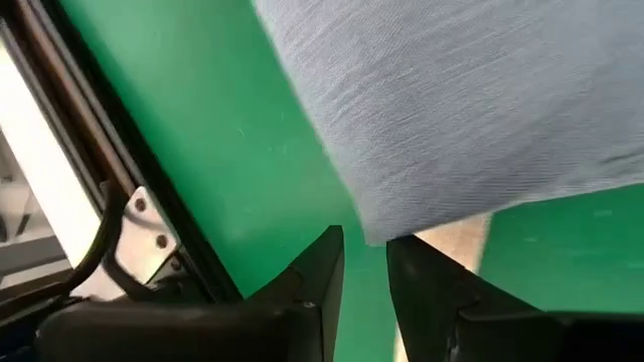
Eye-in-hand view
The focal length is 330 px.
The depth of pixel column 531, row 203 is 0.130 meters.
The depth at pixel column 591, row 211 is 0.120 meters.
The estimated depth of pixel column 513, row 249 from the camera is 0.135 meters.
Between pixel column 473, row 229 and pixel column 284, row 104, the greater distance from the camera belongs to pixel column 284, row 104.
